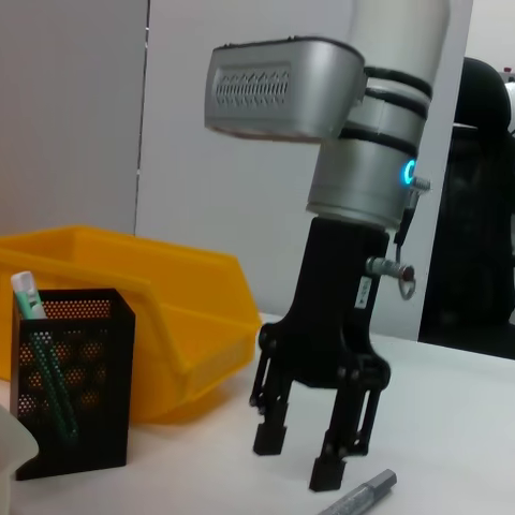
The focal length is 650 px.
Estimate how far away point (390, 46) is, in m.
0.379
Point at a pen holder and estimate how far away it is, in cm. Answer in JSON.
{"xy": [71, 381], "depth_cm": 42.7}
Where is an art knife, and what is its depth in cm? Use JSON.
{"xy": [358, 496], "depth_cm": 43.0}
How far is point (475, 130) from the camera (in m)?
1.952
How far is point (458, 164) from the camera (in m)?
1.965
